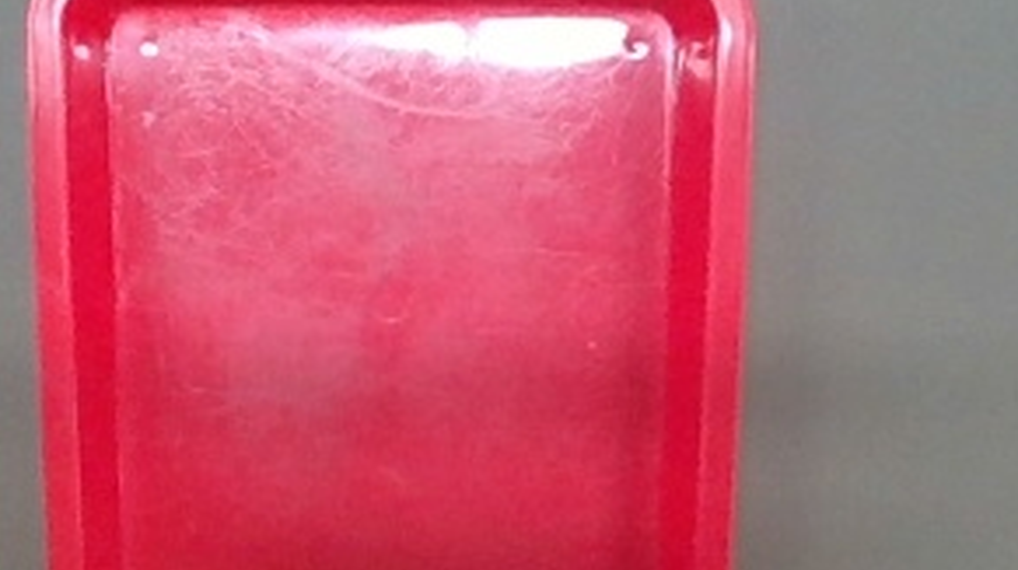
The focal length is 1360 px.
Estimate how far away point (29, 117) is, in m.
0.50
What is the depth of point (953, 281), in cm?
52.6
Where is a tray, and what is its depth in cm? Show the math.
Location: (393, 354)
Endpoints: (40, 365), (743, 365)
Size in the image = 743 - 40 = 703 px
True size ≈ 26.4 cm
Depth = focal length · true size / size in the image = 1360 · 26.4 / 703 = 51.1 cm
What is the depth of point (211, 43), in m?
0.52
